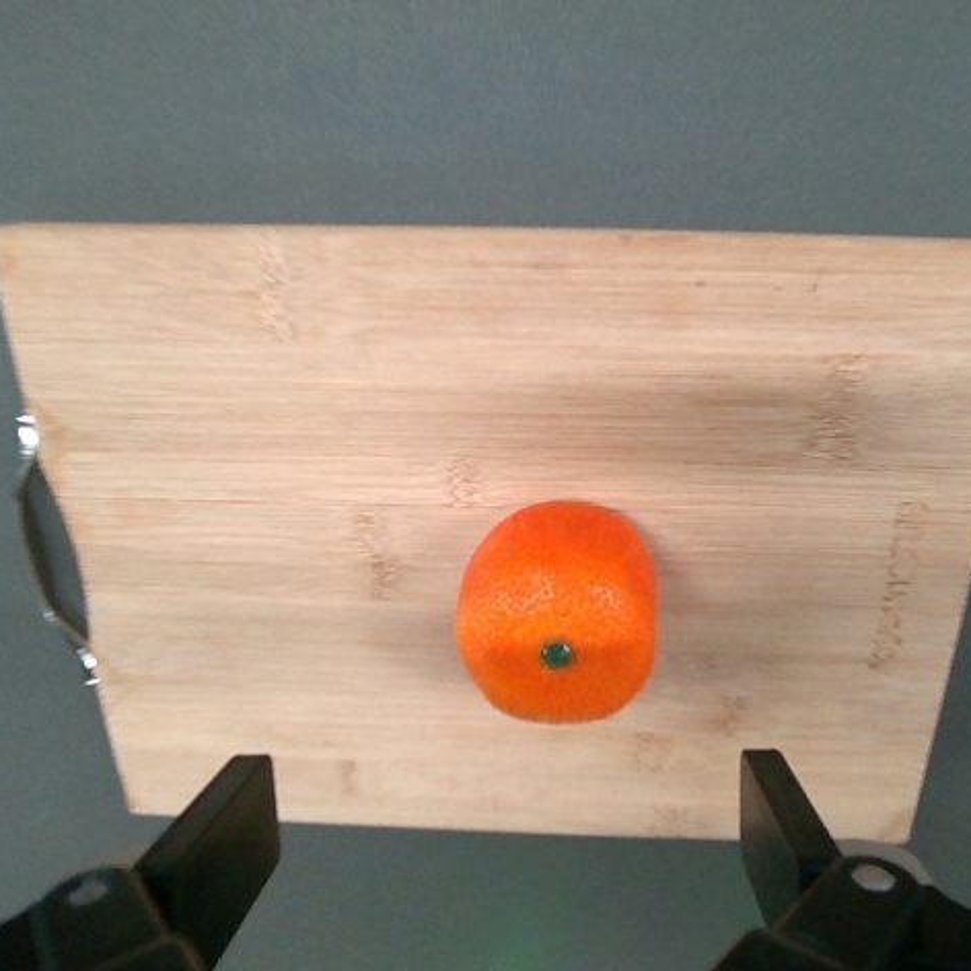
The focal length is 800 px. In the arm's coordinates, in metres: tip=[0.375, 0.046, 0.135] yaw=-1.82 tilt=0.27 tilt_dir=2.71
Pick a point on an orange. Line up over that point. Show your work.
Orange: pixel (558, 587)
Going straight down, the gripper lands at: (538, 624)
Offset right in the picture ≈ 0.006 m
Offset up in the picture ≈ 0.010 m
Picture right, in the arm's axes = (cos(yaw), sin(yaw)) = (cos(-1.82), sin(-1.82)) = (-0.247, -0.969)
Picture up, in the arm's axes = (-sin(yaw), cos(yaw)) = (0.969, -0.247)
Move = offset right * picture right + offset up * picture up = 0.006 * (-0.247, -0.969) + 0.010 * (0.969, -0.247) = (0.008, -0.008) m
New position = tip + move = (0.375, 0.046) + (0.008, -0.008) = (0.383, 0.038) m
Distance to move = sqrt(0.008^2 + (-0.008)^2) = 0.011 m
Already lined up (within 0.02 m)? 0.011 < 0.02, so yes
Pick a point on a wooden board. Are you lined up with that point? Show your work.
Wooden board: pixel (293, 416)
Going straight down, the gripper lands at: (538, 624)
Offset right in the picture ≈ -0.086 m
Offset up in the picture ≈ 0.050 m
Picture right, in the arm's axes = (cos(yaw), sin(yaw)) = (cos(-1.82), sin(-1.82)) = (-0.247, -0.969)
Picture up, in the arm's axes = (-sin(yaw), cos(yaw)) = (0.969, -0.247)
Move = offset right * picture right + offset up * picture up = -0.086 * (-0.247, -0.969) + 0.050 * (0.969, -0.247) = (0.070, 0.071) m
New position = tip + move = (0.375, 0.046) + (0.070, 0.071) = (0.445, 0.117) m
Distance to move = sqrt(0.070^2 + 0.071^2) = 0.100 m
Lined up (within 0.02 m)? 0.100 >= 0.02, so no
